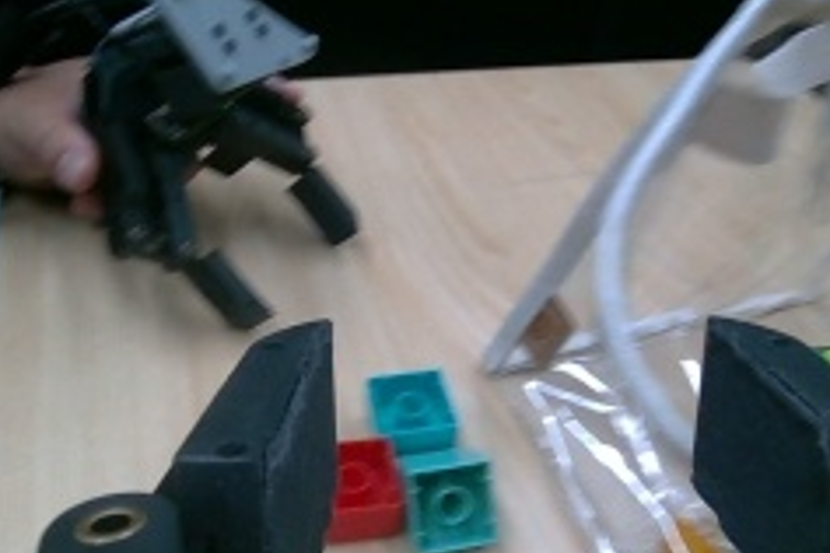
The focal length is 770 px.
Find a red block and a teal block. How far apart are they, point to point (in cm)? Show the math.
Red block: pixel (369, 488), depth ≈ 27.7 cm
Teal block: pixel (446, 474), depth ≈ 28.1 cm
Difference across the image ≈ 2.8 cm
Depth difference = 28.1 - 27.7 = 0.4 cm
Distance = √(difference across the image² + depth difference²) = √(2.8² + 0.4²) = 2.8 cm
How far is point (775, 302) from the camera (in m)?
0.411
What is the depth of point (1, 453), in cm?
29.3
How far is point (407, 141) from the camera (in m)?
0.498
